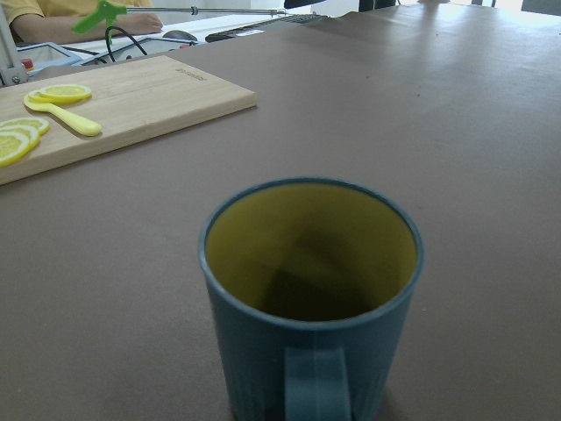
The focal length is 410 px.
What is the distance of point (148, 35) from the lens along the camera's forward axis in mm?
1283

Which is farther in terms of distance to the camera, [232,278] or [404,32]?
[404,32]

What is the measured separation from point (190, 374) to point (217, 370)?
0.046 feet

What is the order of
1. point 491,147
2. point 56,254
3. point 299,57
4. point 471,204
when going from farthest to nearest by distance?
point 299,57 → point 491,147 → point 471,204 → point 56,254

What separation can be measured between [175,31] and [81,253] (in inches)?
41.93

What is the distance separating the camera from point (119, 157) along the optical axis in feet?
1.338

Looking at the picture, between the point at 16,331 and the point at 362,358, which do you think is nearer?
the point at 362,358

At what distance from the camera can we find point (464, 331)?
0.770 feet

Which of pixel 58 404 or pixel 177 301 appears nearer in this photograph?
pixel 58 404

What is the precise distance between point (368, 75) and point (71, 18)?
3.447ft

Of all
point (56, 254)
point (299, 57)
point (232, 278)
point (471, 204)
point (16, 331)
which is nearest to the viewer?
point (232, 278)

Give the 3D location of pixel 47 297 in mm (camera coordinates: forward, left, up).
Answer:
(255, 146, -53)

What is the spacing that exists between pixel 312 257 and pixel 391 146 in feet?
0.883

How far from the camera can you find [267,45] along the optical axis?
779mm

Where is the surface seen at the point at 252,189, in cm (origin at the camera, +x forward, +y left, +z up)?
(17.3, 1.2, 1.0)

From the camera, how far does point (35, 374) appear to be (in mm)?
212

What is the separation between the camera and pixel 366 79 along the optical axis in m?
0.610

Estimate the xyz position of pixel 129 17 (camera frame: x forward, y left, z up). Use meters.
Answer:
(1.265, 0.472, 0.609)

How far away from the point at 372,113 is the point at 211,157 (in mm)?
214

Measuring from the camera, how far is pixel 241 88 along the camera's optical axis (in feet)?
1.730

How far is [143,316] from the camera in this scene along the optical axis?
0.244 meters

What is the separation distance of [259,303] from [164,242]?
0.124 metres

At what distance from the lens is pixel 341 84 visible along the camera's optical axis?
0.591 metres
